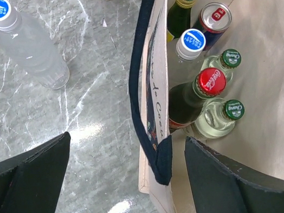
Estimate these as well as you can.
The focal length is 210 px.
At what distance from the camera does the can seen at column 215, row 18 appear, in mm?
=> 345 millimeters
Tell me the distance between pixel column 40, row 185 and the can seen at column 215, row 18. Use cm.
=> 34.6 centimeters
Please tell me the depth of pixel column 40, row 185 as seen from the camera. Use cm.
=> 10.1 centimeters
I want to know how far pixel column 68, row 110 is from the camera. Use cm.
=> 42.5 centimeters
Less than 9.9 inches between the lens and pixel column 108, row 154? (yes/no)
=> no
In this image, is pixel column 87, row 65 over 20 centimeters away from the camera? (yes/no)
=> yes
